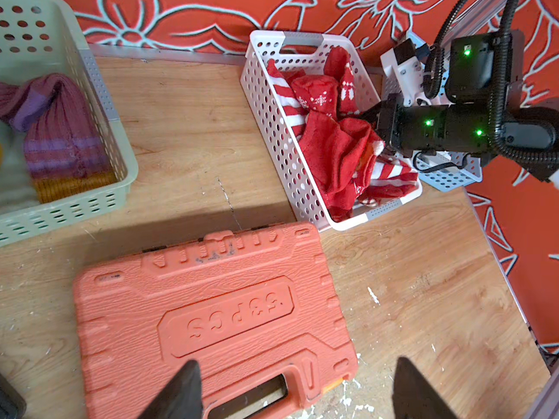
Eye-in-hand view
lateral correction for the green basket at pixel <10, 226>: Left.
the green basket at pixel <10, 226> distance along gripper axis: 6.0 inches.
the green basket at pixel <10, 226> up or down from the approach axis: Down.
